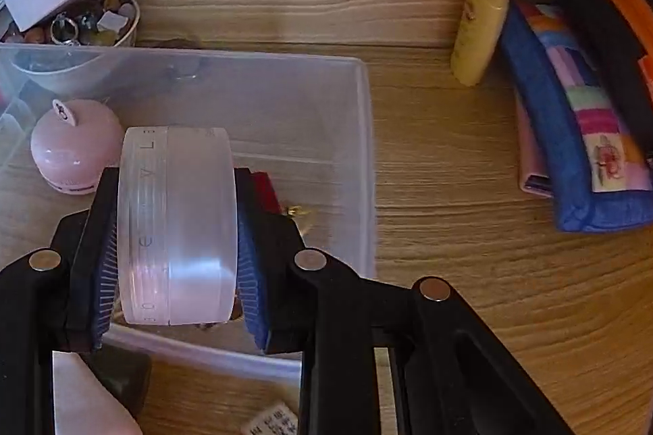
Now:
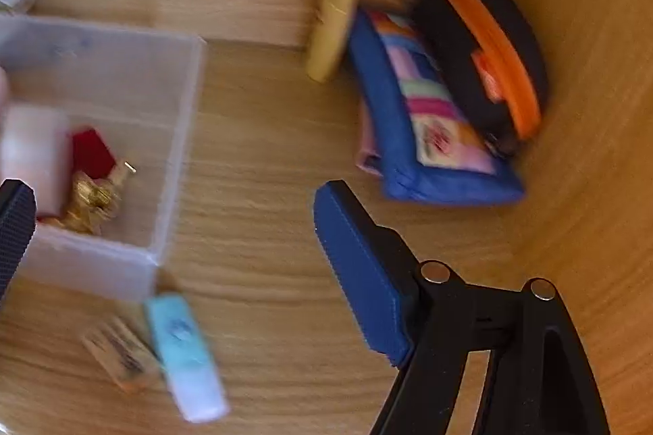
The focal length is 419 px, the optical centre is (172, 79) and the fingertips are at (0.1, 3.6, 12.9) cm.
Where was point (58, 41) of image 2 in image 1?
[175, 68]
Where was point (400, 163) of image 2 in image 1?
[576, 195]
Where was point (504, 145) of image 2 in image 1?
out of view
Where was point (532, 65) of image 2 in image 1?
out of view
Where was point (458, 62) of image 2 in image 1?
[624, 68]
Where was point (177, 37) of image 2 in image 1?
[331, 60]
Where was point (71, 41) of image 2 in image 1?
[192, 67]
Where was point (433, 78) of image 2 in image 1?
[594, 82]
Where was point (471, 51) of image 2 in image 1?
[638, 57]
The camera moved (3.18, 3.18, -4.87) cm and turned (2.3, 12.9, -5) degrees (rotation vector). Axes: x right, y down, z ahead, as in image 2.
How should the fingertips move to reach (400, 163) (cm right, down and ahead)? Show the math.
Match in image 1: (576, 195)
Lens distortion: too large to triangulate
Estimated depth ≈ 22.3 cm
Right of the camera ≈ 13.8 cm
Down from the camera ≈ 5.1 cm
Offset = (right, down, depth) - fingertips = (13.8, 5.1, 22.3) - (0.1, 3.6, 12.9) = (13.7, 1.5, 9.4) cm
Would closing now pinch that exact spot? no
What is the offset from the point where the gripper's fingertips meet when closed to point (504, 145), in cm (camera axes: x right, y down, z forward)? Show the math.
Match in image 1: out of view, so can't triangulate
Estimated depth ≈ 21.4 cm
Right of the camera ≈ 22.4 cm
Down from the camera ≈ 4.5 cm
Offset = (right, down, depth) - fingertips = (22.4, 4.5, 21.4) - (0.1, 3.6, 12.9) = (22.3, 0.9, 8.5) cm
Would closing now pinch that exact spot? no
